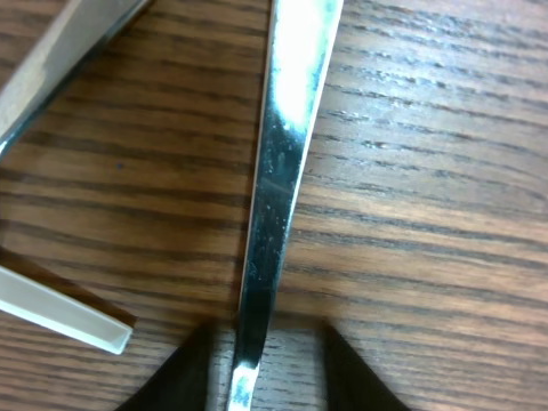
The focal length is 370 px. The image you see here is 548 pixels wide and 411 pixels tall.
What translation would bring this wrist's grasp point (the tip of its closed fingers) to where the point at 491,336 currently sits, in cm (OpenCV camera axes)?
(5.8, 0.0, 0.0)

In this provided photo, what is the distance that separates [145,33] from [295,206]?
4.9 centimetres

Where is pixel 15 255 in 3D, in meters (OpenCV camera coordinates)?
(-0.064, 0.012, 0.089)

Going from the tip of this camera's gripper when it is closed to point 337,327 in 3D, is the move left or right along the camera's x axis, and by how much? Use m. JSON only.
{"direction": "right", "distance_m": 0.019}

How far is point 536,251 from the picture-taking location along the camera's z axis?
0.089m

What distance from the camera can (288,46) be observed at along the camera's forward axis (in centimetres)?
7.6

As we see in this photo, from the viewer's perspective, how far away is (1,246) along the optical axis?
89 millimetres

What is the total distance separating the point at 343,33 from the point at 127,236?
6.7cm

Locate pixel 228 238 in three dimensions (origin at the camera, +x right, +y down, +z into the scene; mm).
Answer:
(-11, 8, 88)

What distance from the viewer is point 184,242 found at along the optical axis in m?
0.089

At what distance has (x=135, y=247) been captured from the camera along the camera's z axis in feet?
0.292

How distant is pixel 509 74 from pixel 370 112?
0.030 meters

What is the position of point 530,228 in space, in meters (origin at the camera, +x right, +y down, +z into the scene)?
(0.060, 0.006, 0.088)

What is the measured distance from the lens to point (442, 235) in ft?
0.289

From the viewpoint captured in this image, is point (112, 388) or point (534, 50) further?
point (112, 388)

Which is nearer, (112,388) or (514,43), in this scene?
(514,43)

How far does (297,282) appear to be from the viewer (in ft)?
0.300

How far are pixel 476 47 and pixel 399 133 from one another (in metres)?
0.023

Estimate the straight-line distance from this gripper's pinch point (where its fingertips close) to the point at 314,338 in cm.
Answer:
1.3

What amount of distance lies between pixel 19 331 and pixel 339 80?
101 millimetres

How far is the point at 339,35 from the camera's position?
7.7cm

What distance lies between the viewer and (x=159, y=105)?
0.264 feet
